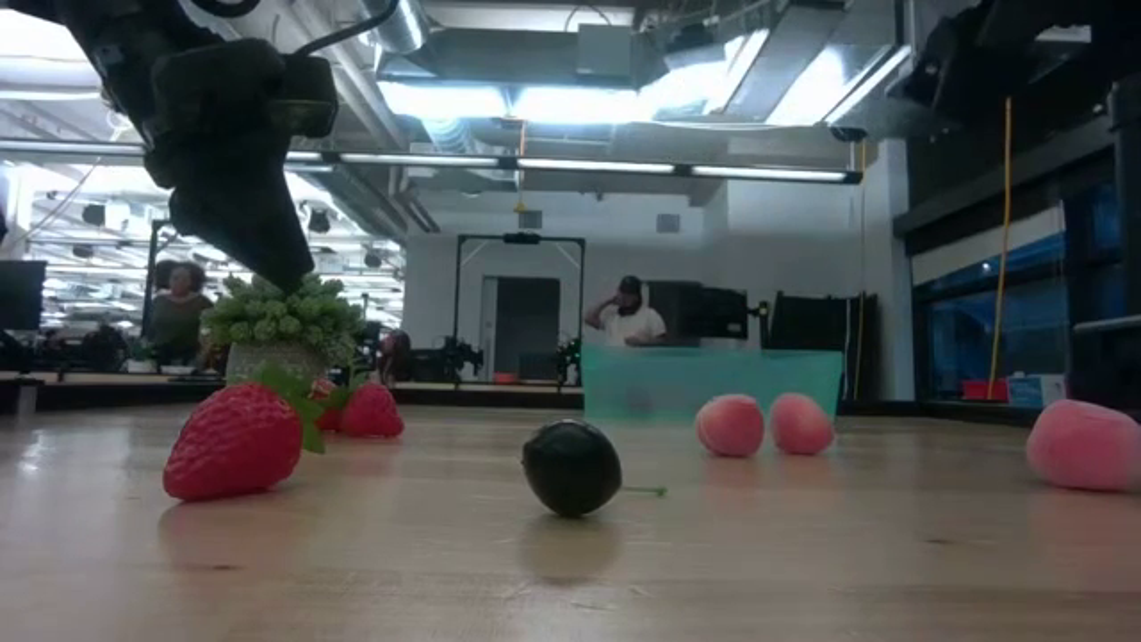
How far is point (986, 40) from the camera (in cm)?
26.1
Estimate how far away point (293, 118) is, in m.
0.369
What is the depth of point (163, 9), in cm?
31.7
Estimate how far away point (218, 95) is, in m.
0.260
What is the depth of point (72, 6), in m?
0.305
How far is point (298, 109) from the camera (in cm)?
36.1
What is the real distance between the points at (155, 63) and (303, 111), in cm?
11.5
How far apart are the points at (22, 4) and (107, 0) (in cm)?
6.2
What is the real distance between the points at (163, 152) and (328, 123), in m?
0.099
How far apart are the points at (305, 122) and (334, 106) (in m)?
0.030
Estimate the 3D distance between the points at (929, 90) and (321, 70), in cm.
39.1
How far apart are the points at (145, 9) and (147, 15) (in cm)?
0.3
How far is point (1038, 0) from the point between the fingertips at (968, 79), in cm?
3.7
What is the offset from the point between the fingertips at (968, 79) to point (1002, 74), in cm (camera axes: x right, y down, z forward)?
3.7, -1.4, 2.8
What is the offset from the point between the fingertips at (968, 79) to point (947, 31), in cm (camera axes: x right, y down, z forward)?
2.1, -4.7, 4.9
